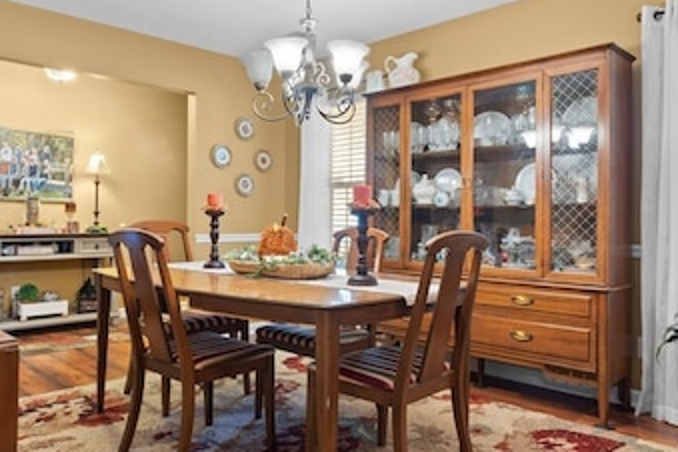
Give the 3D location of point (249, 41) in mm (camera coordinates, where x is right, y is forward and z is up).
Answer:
(-750, 4837, 1536)

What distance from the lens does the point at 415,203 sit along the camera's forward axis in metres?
4.05

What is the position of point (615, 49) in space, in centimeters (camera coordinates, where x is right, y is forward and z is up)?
(147, 313, 94)

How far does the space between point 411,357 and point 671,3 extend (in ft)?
8.11

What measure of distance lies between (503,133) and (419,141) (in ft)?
2.04

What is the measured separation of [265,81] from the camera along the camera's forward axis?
294 centimetres

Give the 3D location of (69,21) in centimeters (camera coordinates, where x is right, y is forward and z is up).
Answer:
(-199, 427, 151)

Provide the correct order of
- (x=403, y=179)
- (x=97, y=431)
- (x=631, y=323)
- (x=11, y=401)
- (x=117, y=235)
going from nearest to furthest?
(x=11, y=401), (x=117, y=235), (x=97, y=431), (x=631, y=323), (x=403, y=179)

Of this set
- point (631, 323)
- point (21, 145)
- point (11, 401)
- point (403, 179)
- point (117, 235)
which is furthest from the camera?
point (21, 145)

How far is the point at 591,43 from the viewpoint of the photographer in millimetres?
3529

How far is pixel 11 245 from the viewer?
16.4ft

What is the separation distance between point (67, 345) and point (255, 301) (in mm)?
3277

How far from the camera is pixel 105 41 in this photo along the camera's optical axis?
4.47 m

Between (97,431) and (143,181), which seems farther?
(143,181)

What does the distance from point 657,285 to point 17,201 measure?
5308mm

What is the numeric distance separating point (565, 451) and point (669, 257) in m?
1.21

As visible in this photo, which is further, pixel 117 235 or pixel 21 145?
pixel 21 145

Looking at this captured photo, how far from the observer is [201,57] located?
5.07 meters

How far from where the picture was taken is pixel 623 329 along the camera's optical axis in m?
3.27

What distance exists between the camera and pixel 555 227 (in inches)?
131

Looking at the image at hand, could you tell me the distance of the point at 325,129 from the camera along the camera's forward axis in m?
5.14

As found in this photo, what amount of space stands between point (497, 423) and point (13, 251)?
165 inches
